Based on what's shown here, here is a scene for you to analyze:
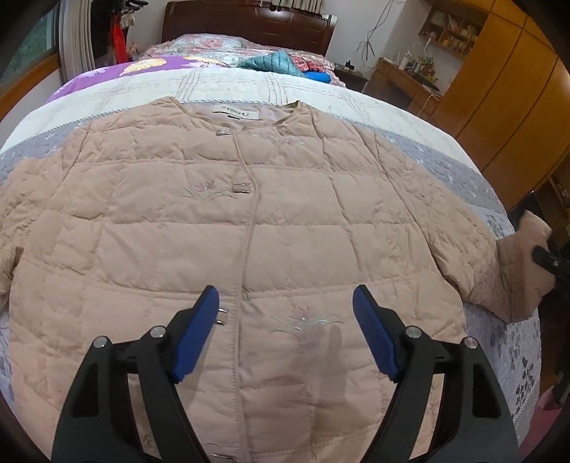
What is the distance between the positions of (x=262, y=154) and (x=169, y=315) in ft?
0.551

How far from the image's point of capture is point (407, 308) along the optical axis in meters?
0.160

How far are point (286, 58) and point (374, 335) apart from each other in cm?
136.4

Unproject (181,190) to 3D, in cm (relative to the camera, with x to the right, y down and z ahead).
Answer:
(-8.9, -3.8, 16.4)

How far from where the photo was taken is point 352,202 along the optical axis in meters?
0.203

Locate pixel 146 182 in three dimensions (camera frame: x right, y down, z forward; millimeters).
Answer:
(-124, -47, 158)

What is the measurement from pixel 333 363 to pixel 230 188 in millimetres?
157

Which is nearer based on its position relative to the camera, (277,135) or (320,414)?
(320,414)

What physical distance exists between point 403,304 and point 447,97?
202.7cm

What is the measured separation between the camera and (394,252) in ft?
0.608

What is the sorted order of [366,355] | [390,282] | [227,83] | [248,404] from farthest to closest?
[227,83], [390,282], [366,355], [248,404]

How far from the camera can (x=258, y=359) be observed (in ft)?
0.388

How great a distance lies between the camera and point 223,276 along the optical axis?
0.141 m

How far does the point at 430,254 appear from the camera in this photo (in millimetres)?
198

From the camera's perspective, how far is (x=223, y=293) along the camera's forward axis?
0.135m

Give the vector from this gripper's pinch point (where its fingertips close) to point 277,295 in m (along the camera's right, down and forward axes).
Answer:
(-0.007, 0.006, 0.013)

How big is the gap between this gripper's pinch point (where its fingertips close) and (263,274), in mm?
26

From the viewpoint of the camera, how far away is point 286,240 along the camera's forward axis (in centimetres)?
16.6

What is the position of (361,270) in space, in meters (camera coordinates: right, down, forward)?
(0.059, 0.029, 0.168)

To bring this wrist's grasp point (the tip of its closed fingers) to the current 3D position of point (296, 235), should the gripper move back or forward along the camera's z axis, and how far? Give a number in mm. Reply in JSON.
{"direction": "forward", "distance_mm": 40}

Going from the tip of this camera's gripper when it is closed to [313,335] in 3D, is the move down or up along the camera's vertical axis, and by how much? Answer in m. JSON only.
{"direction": "down", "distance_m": 0.032}

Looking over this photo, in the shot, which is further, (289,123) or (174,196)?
(289,123)

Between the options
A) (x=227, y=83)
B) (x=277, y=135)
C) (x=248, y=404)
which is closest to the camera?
(x=248, y=404)

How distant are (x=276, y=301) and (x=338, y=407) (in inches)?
3.49

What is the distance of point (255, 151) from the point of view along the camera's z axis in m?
0.207

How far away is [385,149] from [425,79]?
267.7 centimetres

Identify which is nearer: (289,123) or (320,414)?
(320,414)
